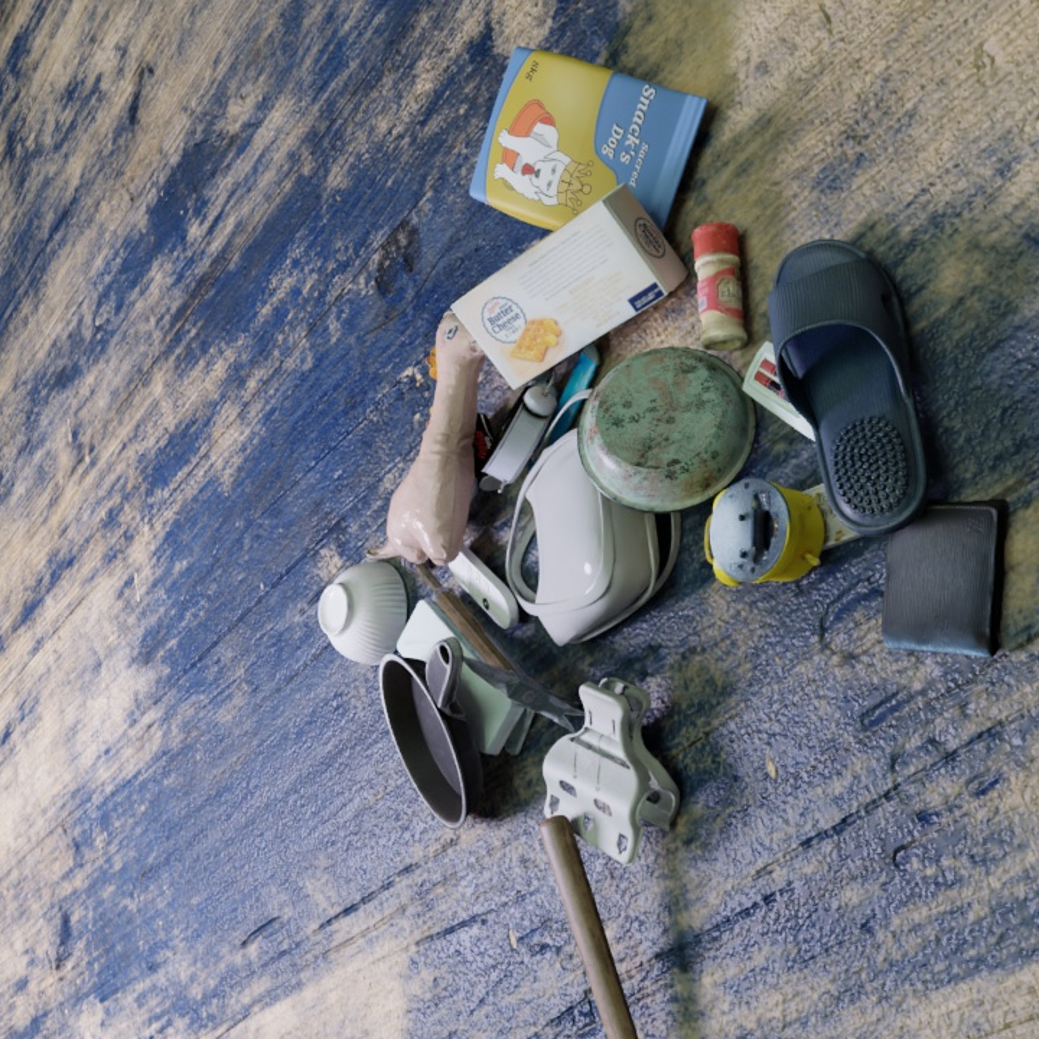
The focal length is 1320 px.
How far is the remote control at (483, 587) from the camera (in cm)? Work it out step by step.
Edge pixels: (454, 558), (518, 623)
Physical size across the line of sight ≈ 9.3 cm
Size in the image = √((518 − 454)² + (623 − 558)²) = 91 px
Depth = focal length × physical size ÷ size in the image = 1320 × 9.3 ÷ 91 = 134.9 cm
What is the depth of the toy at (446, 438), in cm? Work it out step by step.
Edge pixels: (464, 325), (413, 563)
Physical size across the line of sight ≈ 25.2 cm
Size in the image = √((464 − 413)² + (563 − 325)²) = 243 px
Depth = focal length × physical size ÷ size in the image = 1320 × 25.2 ÷ 243 = 136.9 cm
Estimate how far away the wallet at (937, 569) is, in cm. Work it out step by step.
Edge pixels: (946, 503), (946, 653)
Physical size across the line of sight ≈ 10.9 cm
Size in the image = 653 − 503 = 150 px
Depth = focal length × physical size ÷ size in the image = 1320 × 10.9 ÷ 150 = 95.9 cm
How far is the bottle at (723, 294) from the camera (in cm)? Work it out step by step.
Edge pixels: (715, 222), (723, 350)
Physical size across the line of sight ≈ 11.2 cm
Size in the image = √((723 − 715)² + (350 − 222)²) = 128 px
Depth = focal length × physical size ÷ size in the image = 1320 × 11.2 ÷ 128 = 115.5 cm
